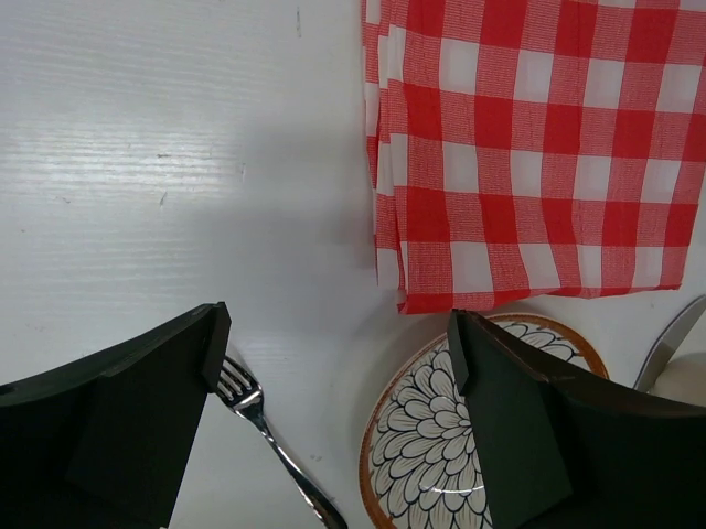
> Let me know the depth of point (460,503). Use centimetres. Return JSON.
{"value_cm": 34.9}
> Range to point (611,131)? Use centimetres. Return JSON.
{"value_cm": 30.6}
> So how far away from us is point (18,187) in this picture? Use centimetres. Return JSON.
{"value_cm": 23.9}
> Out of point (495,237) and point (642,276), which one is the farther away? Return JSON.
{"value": "point (642,276)"}
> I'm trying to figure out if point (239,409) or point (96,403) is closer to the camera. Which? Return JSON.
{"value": "point (96,403)"}
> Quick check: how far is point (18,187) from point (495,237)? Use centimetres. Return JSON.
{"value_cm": 28.3}
